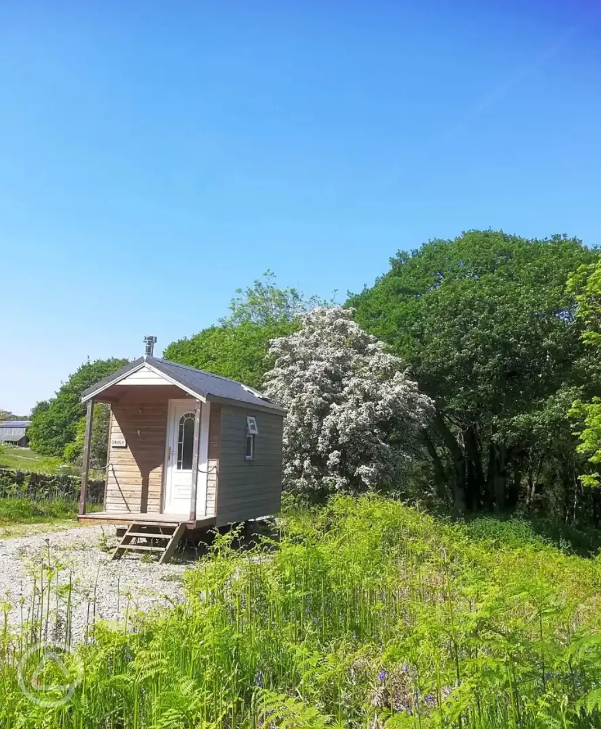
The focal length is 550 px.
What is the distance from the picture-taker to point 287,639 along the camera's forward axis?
12.1 ft

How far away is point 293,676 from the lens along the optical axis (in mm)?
3248

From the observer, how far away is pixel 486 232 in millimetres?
22422

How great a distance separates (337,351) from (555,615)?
15707 millimetres

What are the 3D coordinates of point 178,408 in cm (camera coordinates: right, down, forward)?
(-253, 92, 1141)

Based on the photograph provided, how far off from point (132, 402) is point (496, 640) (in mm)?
10197

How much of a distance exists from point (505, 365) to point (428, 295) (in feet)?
13.0

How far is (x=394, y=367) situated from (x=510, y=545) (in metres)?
7.23

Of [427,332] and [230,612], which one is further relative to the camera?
[427,332]

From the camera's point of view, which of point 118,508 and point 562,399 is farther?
point 562,399

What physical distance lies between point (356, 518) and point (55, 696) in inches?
235

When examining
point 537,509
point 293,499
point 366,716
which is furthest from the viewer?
point 537,509

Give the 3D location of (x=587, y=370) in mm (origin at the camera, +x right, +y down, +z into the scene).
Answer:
(8469, 164, 16219)

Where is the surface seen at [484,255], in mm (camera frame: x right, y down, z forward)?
(7117, -4207, 21188)

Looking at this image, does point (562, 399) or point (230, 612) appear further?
point (562, 399)

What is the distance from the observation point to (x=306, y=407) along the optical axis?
17594 mm

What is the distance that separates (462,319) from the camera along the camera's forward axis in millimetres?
17953

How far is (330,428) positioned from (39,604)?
13.5 m

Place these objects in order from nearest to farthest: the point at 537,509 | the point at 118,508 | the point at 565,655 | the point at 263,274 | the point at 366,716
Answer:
the point at 565,655
the point at 366,716
the point at 118,508
the point at 537,509
the point at 263,274

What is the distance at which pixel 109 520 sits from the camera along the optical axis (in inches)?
408

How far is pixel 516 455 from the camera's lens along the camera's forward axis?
21531 millimetres

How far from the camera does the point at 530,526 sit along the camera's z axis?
52.7 feet

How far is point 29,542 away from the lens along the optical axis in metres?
10.1
